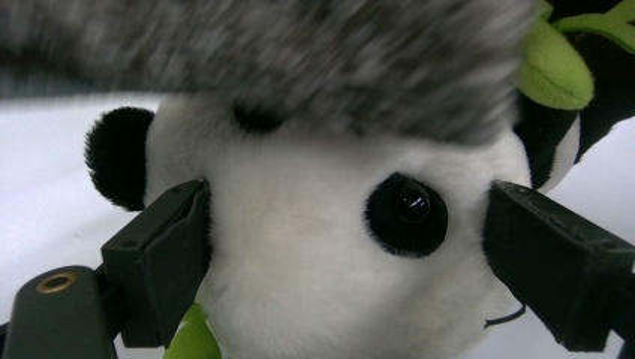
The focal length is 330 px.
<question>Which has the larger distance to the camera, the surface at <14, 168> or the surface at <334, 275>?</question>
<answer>the surface at <14, 168></answer>
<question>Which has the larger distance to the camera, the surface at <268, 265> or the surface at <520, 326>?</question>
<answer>the surface at <520, 326></answer>
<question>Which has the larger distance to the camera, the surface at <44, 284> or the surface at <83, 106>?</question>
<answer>the surface at <83, 106></answer>
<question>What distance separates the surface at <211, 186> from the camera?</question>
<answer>3.4in</answer>
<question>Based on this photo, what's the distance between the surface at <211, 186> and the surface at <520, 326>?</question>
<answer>6.9in</answer>
